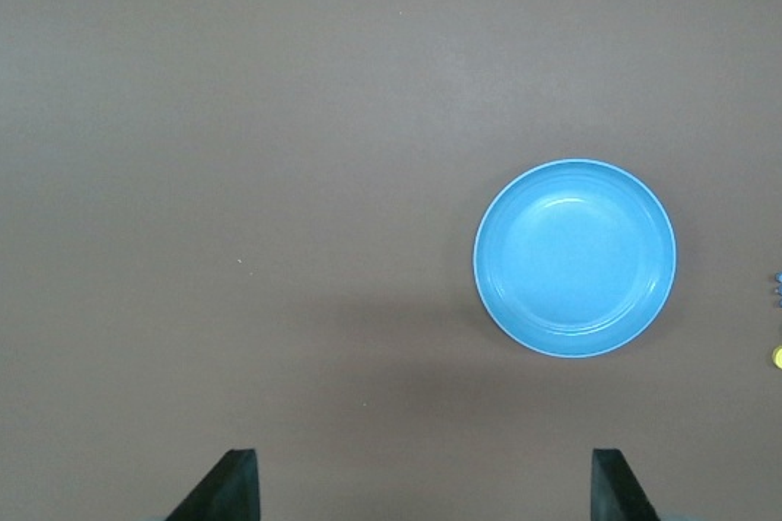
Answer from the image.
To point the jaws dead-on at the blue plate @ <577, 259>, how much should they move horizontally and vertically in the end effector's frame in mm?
Right by 124 mm, up by 16 mm
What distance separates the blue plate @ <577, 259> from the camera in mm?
568 mm
